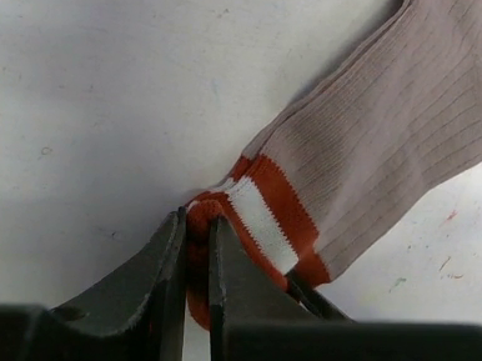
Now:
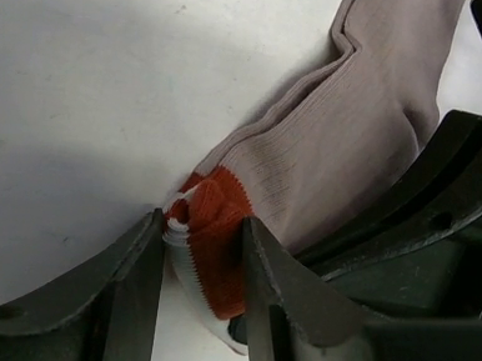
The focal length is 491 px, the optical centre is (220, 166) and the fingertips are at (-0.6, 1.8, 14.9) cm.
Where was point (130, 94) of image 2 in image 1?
[171, 98]
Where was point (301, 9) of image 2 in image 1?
out of view
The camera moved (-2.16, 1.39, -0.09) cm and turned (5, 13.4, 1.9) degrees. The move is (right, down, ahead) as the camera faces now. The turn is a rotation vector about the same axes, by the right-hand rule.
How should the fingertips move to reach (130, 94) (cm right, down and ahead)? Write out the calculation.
In image 1: (171, 98)
Lens distortion: small
Without the rotation = (171, 98) rotated by (-5, -13.4, -1.9) degrees = (49, 143)
Parallax in x = 49 - 130 = -81 px
Pixels from centre = 49 - 220 = -171 px
Depth = (focal length · move right - pixels from centre · move ahead) / parallax = (491 · (-2.16) - (-171) · (-0.09)) / (-81) = (-1060.56 - 15.39) / (-81) = -1075.95 / (-81) = 13.3 cm
Right of the camera = (x - centre x) · depth / focal length = (130 - 220) · 13.3 / 491 = -2.4 cm
Down from the camera = (y - centre y) · depth / focal length = (94 - 166) · 13.3 / 491 = -2.0 cm
Offset = (right, down, depth) - fingertips = (-2.4, -2.0, 13.3) - (-0.6, 1.8, 14.9) = (-1.8, -3.8, -1.6) cm
Between the fingers? no
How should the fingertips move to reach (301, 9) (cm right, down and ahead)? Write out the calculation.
In image 1: out of view, so can't triangulate
Depth ≈ 17.2 cm
Right of the camera = (x - centre x) · depth / focal length = (301 - 220) · 17.2 / 491 = 2.8 cm
Down from the camera = (y - centre y) · depth / focal length = (9 - 166) · 17.2 / 491 = -5.5 cm
Offset = (right, down, depth) - fingertips = (2.8, -5.5, 17.2) - (-0.6, 1.8, 14.9) = (3.4, -7.3, 2.3) cm
Between the fingers? no
